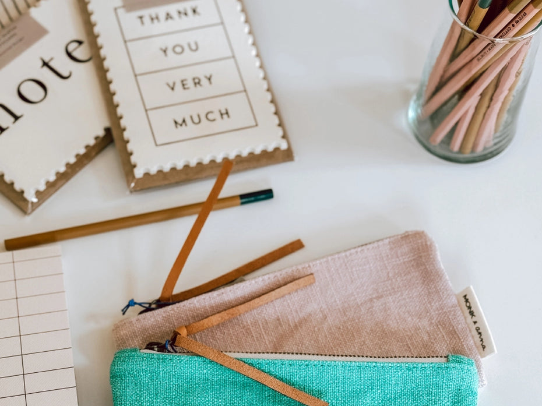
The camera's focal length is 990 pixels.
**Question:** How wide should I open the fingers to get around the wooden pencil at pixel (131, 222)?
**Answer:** It's about 0.6 centimeters across.

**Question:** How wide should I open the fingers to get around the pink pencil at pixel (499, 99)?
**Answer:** It's about 0.7 centimeters across.

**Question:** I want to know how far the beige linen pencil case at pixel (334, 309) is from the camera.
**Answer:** 61.5 centimeters or so.

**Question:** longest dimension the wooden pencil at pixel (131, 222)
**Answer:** It comes to about 17.5 centimeters.

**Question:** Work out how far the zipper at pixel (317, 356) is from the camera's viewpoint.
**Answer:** Its depth is about 58.5 centimeters.

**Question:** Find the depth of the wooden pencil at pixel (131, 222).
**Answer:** I'd estimate 63.9 centimeters.

